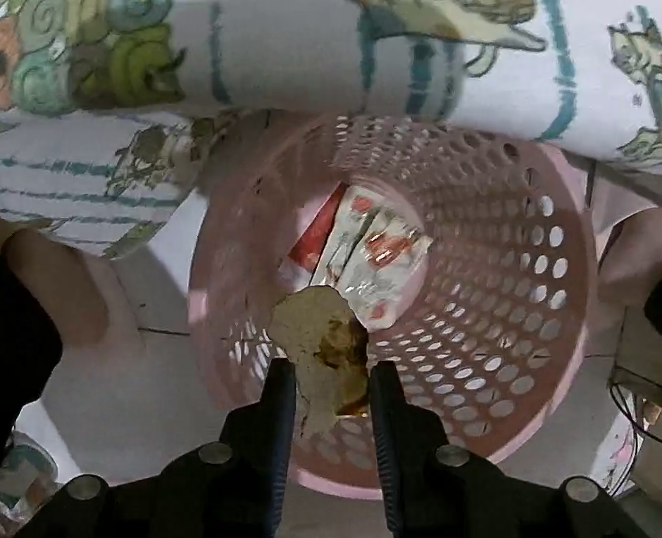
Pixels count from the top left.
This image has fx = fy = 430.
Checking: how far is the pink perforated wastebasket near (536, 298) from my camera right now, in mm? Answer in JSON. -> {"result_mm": 289}
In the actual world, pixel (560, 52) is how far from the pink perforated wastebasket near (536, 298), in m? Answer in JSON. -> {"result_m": 0.226}
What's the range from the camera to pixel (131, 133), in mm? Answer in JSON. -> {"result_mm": 200}
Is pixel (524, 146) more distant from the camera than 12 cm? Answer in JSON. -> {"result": true}
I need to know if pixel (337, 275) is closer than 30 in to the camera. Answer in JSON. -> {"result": true}
